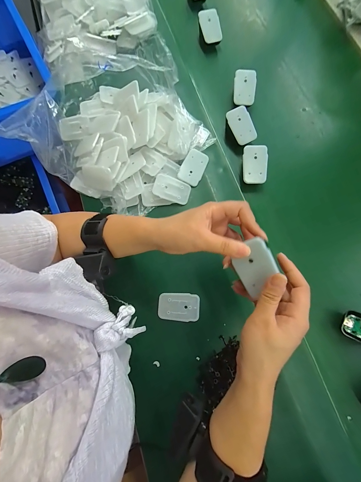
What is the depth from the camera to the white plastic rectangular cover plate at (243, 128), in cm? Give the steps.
Edge pixels: (233, 109), (250, 143)
Real size across the view ≈ 7.4 cm
Size in pixels = sqrt((250 - 233)^2 + (143 - 109)^2) = 38 px
Focal length ≈ 220 px
Depth = focal length * real size / size in pixels = 220 * 7.4 / 38 = 42.8 cm
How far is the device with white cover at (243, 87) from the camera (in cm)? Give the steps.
Edge pixels: (246, 69), (243, 105)
Real size across the view ≈ 7.5 cm
Size in pixels = sqrt((246 - 243)^2 + (105 - 69)^2) = 36 px
Depth = focal length * real size / size in pixels = 220 * 7.5 / 36 = 45.8 cm
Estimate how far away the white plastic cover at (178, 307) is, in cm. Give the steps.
Edge pixels: (157, 307), (200, 307)
Real size across the view ≈ 7.2 cm
Size in pixels = 200 - 157 = 43 px
Depth = focal length * real size / size in pixels = 220 * 7.2 / 43 = 36.8 cm
